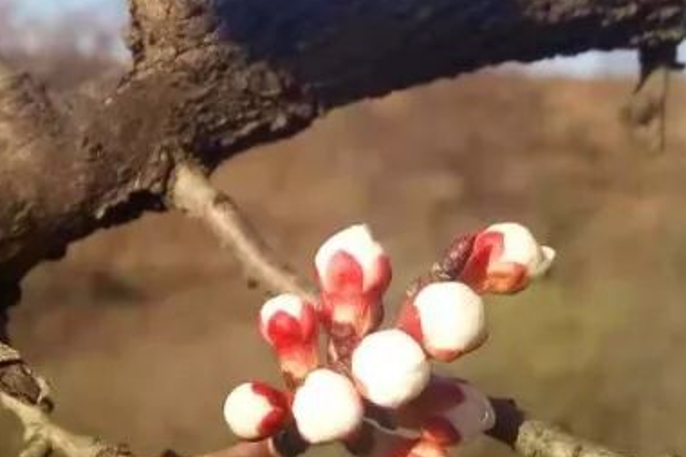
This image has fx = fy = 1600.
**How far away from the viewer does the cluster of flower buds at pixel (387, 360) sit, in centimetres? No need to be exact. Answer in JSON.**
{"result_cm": 16}

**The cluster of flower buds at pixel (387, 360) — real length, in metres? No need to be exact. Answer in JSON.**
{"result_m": 0.04}

